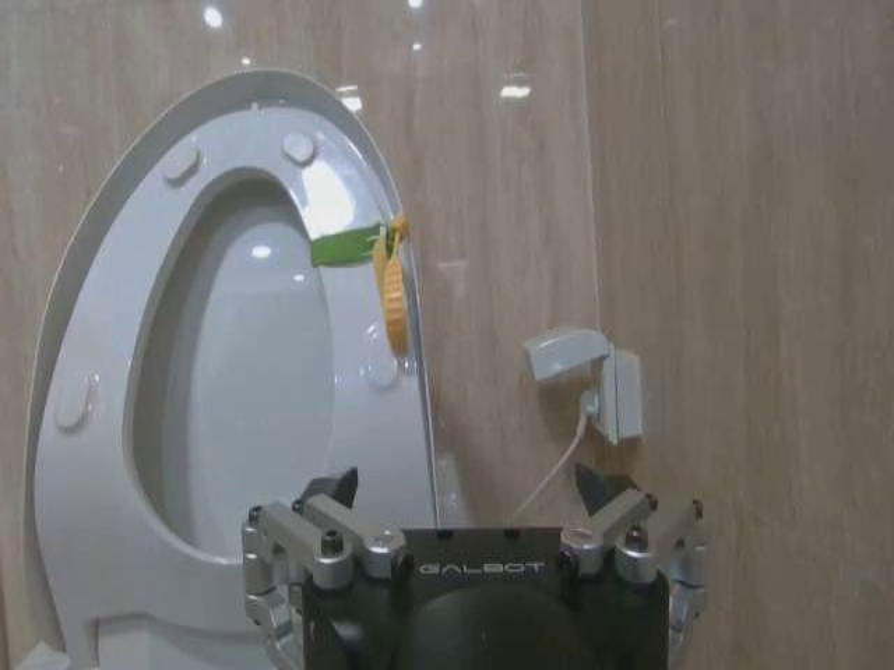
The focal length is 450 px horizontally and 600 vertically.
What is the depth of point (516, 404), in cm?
71.3
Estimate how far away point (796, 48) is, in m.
0.329
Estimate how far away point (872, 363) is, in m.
0.286
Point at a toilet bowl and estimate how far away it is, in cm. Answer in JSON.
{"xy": [218, 370], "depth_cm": 48.6}
